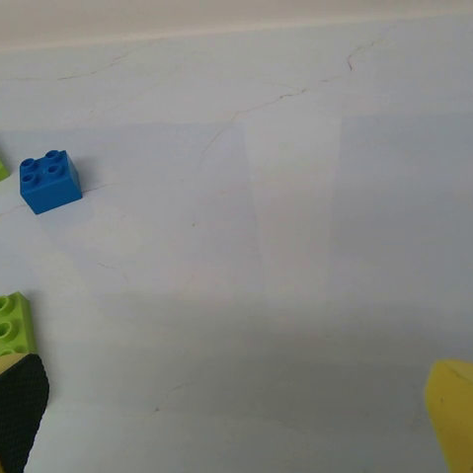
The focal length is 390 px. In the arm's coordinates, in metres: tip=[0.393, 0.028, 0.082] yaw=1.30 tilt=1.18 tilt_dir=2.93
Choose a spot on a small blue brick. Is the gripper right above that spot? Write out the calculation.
Small blue brick: at (49, 182)
Spot straight below the gripper: (256, 443)
Offset right in the picture ≈ -0.122 m
Offset up in the picture ≈ 0.144 m
Picture right, in the arm's axes = (cos(yaw), sin(yaw)) = (cos(1.30), sin(1.30)) = (0.267, 0.964)
Picture up, in the arm's axes = (-sin(yaw), cos(yaw)) = (-0.964, 0.267)
Move = offset right × picture right + offset up × picture up = -0.122 × (0.267, 0.964) + 0.144 × (-0.964, 0.267) = (-0.171, -0.079) m
New position = tip + move = (0.393, 0.028) + (-0.171, -0.079) = (0.222, -0.051) m
Distance to move = √((-0.171)² + (-0.079)²) = 0.188 m
Lined up (within 0.02 m)? 0.188 ≥ 0.02, so no
